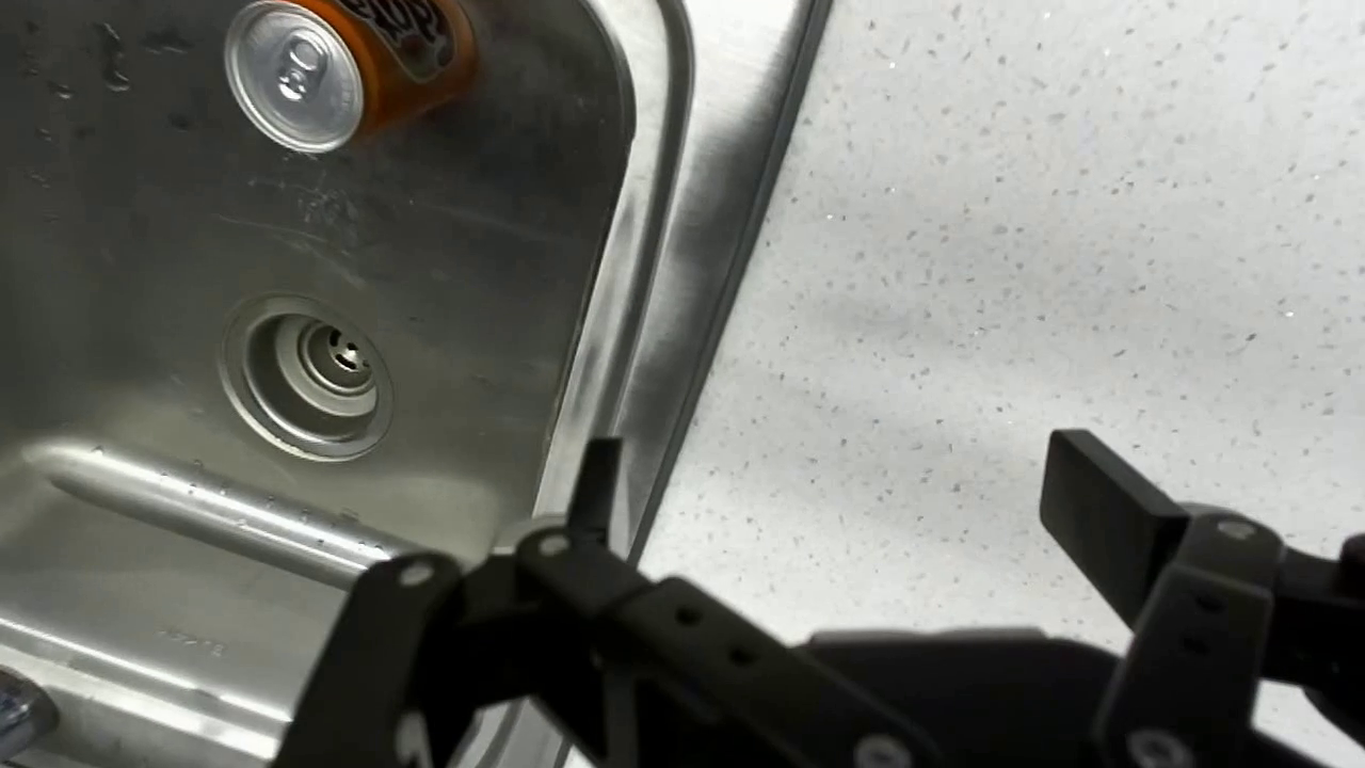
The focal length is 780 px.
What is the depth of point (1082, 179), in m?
0.24
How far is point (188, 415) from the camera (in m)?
0.52
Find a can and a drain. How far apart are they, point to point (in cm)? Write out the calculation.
Can: at (343, 65), depth ≈ 28.5 cm
Drain: at (301, 366), depth ≈ 51.2 cm
Offset in the image plane ≈ 16.8 cm
Depth offset = 51.2 - 28.5 = 22.7 cm
Total distance = √(offset in the image plane² + depth offset²) = √(16.8² + 22.7²) = 28.2 cm
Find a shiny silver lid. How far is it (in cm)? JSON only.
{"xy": [286, 54], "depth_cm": 28.6}
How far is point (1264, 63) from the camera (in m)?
0.22
